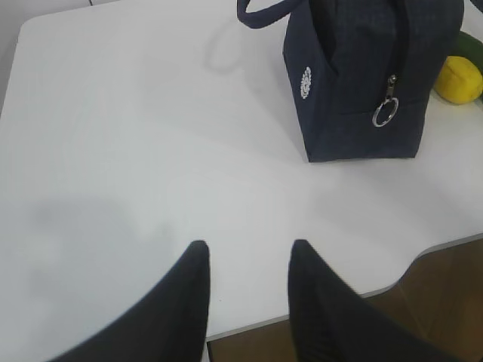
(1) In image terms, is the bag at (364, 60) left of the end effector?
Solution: No
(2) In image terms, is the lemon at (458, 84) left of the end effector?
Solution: No
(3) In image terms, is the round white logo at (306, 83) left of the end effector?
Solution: No
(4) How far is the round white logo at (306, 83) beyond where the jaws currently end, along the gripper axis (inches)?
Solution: Around 12.5 in forward.
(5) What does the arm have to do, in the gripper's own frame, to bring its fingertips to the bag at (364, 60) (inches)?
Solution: The gripper should go 3.8 in right, 1.9 in up and 8.7 in forward.
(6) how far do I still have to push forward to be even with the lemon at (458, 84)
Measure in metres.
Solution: That'd be 0.353 m.
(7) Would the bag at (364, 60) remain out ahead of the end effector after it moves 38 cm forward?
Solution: No
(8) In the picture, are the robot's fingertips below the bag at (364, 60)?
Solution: Yes.
